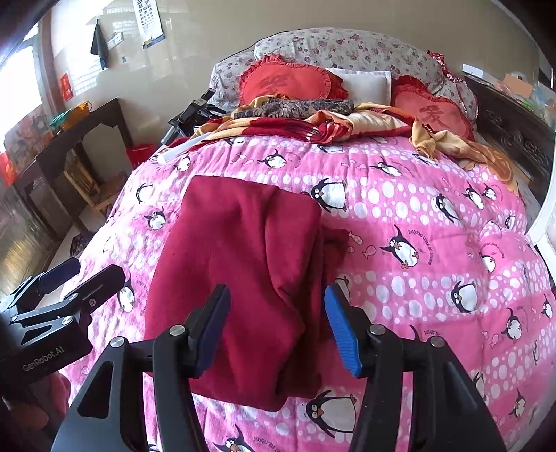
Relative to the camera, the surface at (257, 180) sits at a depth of 33 centimeters.
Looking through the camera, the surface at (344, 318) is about 9 centimeters away.
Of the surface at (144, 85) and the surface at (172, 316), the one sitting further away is the surface at (144, 85).
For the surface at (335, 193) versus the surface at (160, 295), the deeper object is the surface at (335, 193).
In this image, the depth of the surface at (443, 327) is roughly 18 centimeters.
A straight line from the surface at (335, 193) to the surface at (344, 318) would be 24 centimeters long.
